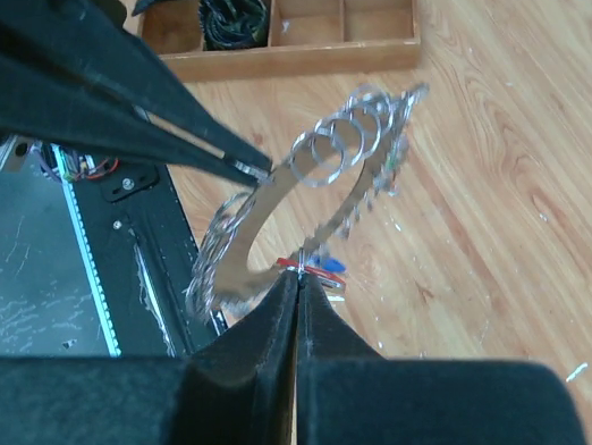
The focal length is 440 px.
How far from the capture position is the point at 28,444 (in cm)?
3.0

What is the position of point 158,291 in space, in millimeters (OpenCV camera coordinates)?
(-153, 77, 499)

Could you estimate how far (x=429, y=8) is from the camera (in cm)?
55.5

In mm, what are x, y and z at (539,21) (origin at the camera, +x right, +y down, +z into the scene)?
(298, -247, 522)

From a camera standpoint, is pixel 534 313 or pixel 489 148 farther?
pixel 489 148

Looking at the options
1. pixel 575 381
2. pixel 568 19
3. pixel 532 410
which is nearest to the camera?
pixel 532 410

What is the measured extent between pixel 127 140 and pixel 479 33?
1.725 ft

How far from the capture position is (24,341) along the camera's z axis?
50.8 centimetres

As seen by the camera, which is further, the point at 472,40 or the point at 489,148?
the point at 472,40

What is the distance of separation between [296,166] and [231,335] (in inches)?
3.80

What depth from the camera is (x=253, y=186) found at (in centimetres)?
16.9

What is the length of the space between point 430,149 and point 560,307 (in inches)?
8.41

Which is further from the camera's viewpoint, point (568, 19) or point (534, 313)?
point (568, 19)

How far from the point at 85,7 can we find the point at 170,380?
4.69 inches

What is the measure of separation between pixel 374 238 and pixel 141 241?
269 millimetres

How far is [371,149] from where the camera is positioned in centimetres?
19.5

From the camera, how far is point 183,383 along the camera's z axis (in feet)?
0.11

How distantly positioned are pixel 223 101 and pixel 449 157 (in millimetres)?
285

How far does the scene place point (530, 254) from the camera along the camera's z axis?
442 millimetres

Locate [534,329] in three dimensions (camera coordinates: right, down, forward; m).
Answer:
(0.236, 0.106, 0.420)

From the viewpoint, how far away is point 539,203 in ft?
1.50

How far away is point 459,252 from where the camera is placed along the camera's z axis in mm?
456

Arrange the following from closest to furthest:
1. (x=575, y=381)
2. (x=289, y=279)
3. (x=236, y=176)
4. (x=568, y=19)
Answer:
(x=289, y=279) → (x=236, y=176) → (x=575, y=381) → (x=568, y=19)
